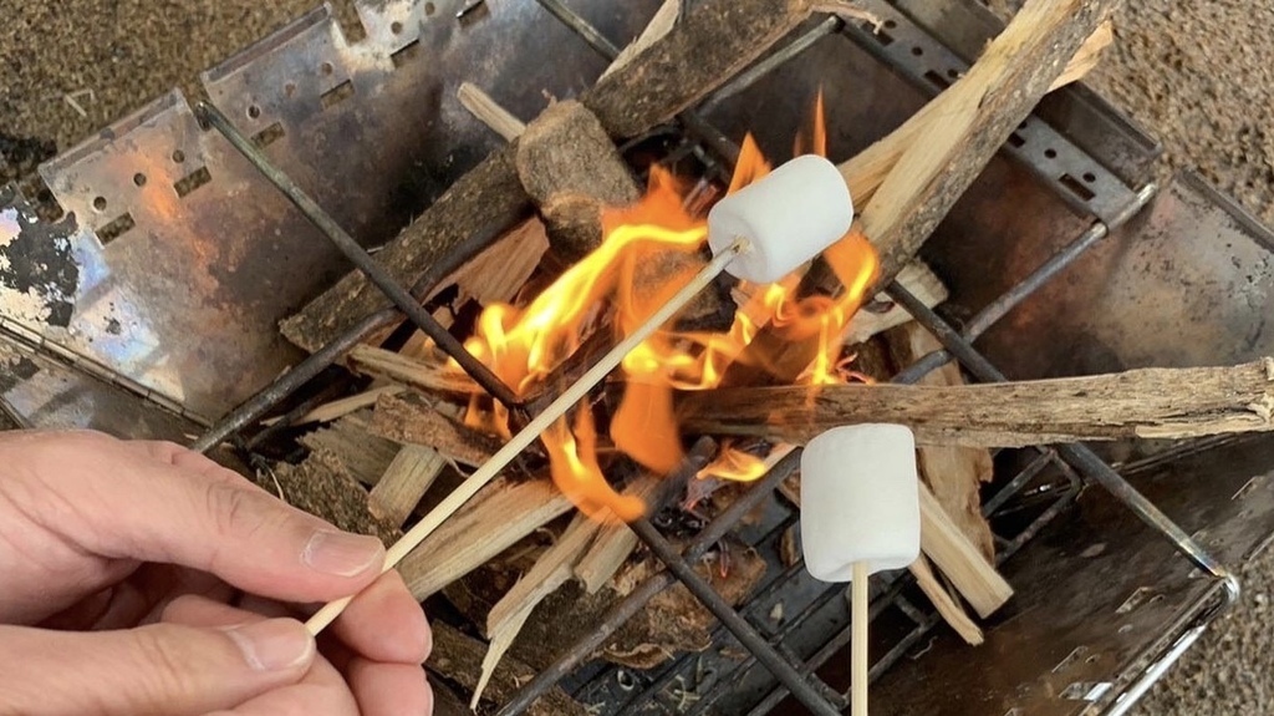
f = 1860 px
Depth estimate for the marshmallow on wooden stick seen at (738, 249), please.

about 20.6 inches

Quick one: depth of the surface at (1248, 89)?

about 28.9 inches

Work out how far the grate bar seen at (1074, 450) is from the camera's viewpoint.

about 21.3 inches

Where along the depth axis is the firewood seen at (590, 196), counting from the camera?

about 22.3 inches

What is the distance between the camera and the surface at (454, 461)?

about 23.1 inches

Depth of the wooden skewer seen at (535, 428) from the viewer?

about 19.6 inches

